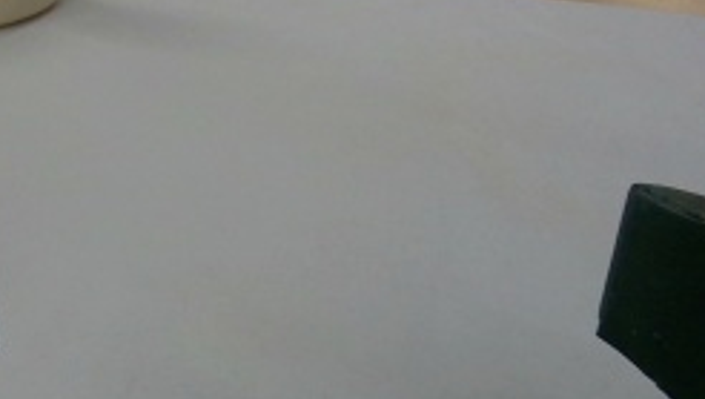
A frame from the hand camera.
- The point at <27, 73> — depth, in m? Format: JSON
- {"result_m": 0.302}
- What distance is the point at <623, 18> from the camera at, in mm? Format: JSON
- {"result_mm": 374}
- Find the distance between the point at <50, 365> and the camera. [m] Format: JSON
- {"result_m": 0.163}
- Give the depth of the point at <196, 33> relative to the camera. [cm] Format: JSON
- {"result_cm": 34.7}
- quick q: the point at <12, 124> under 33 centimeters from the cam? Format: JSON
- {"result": true}
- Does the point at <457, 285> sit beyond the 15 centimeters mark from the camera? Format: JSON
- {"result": true}
